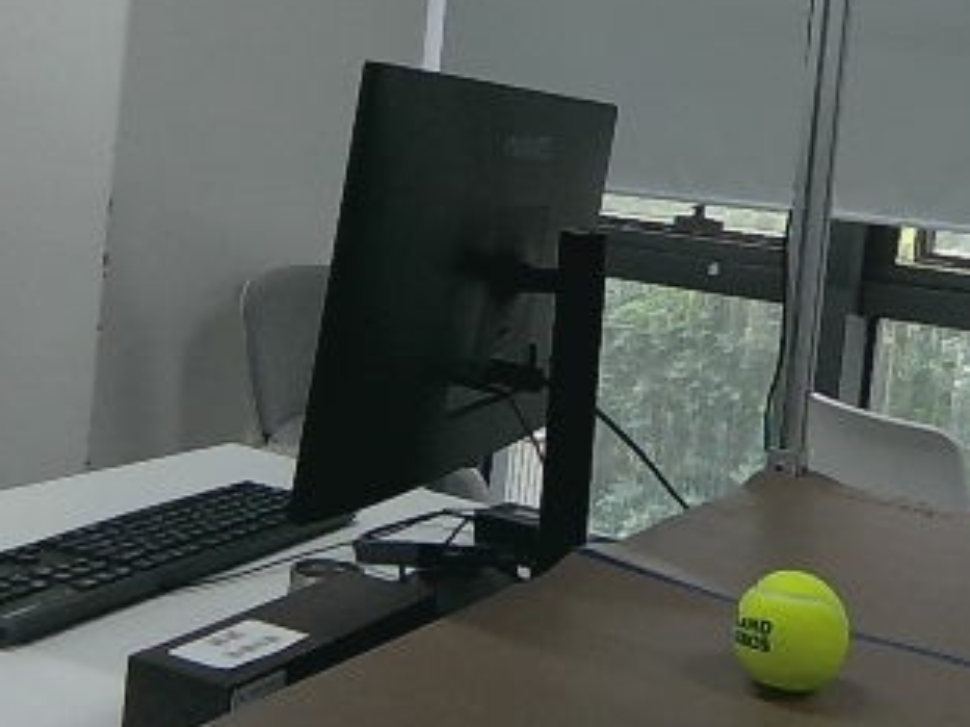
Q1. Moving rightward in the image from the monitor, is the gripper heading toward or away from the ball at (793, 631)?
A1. toward

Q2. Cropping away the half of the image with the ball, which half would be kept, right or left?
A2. left

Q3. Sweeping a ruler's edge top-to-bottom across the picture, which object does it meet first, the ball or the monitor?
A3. the monitor

